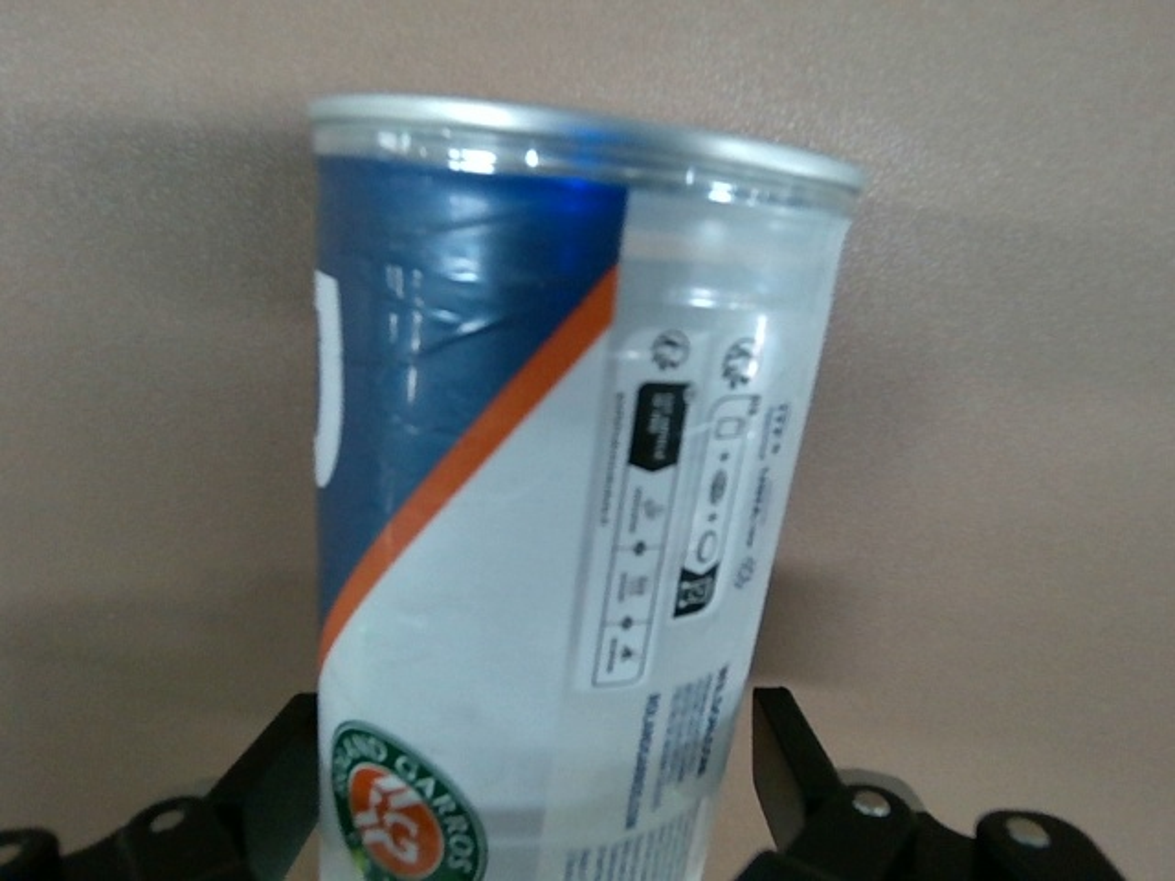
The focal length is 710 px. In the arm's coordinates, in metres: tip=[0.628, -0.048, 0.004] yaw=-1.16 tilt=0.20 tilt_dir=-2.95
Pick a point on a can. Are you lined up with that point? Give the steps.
Can: pixel (551, 461)
Where the gripper would land: (548, 678)
Offset right in the image ≈ 0.008 m
Offset up in the image ≈ 0.078 m
Image right, in the arm's axes = (cos(yaw), sin(yaw)) = (cos(-1.16), sin(-1.16)) = (0.399, -0.917)
Image up, in the arm's axes = (-sin(yaw), cos(yaw)) = (0.917, 0.399)
Move = offset right × image right + offset up × image up = 0.008 × (0.399, -0.917) + 0.078 × (0.917, 0.399) = (0.075, 0.024) m
Goal = tip + move = (0.628, -0.048) + (0.075, 0.024) = (0.703, -0.024) m
Distance to move = √(0.075² + 0.024²) = 0.079 m
Lined up (within 0.02 m)? 0.079 ≥ 0.02, so no
